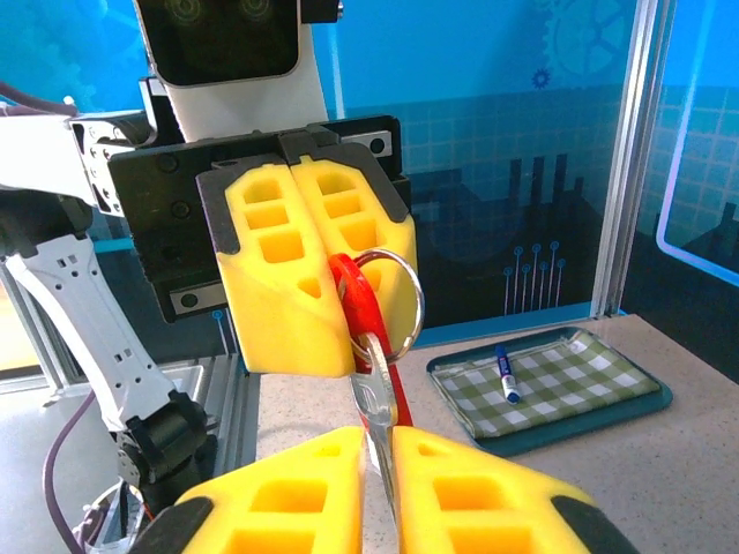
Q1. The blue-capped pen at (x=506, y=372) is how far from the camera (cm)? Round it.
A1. roughly 69 centimeters

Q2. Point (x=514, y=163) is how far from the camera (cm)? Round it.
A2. roughly 77 centimeters

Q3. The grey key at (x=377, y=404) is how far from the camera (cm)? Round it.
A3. roughly 10 centimeters

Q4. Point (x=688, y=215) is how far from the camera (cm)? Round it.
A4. roughly 71 centimeters

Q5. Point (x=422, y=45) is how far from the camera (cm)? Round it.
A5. roughly 67 centimeters

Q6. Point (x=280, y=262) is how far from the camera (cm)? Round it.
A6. roughly 11 centimeters

